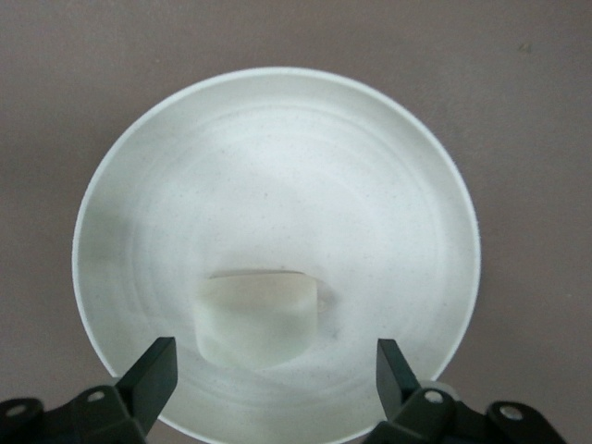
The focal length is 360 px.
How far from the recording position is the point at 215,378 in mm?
203

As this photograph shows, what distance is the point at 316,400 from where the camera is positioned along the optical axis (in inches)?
8.14

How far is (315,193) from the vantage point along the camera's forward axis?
0.613 ft

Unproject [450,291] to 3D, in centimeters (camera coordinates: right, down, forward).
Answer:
(7.8, 3.4, 18.4)

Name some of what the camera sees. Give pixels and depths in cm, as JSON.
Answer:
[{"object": "plate", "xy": [277, 176], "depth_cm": 18.4}, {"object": "pale bun", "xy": [257, 319], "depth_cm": 18.7}]

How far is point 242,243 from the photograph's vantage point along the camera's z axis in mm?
191

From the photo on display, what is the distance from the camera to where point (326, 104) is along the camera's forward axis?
0.556ft

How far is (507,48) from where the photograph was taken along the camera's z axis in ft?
0.581

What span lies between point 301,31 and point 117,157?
0.103 metres

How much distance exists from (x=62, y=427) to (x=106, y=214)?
9.6cm

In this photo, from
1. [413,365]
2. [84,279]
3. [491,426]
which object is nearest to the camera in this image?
[491,426]

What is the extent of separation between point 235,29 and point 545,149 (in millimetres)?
171

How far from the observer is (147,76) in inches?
6.68

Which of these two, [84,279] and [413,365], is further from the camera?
[413,365]

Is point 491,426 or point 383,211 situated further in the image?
point 383,211

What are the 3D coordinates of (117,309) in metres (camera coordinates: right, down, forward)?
(-0.093, 0.043, 0.183)

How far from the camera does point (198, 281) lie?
0.194 meters

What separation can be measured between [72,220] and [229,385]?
0.404 feet
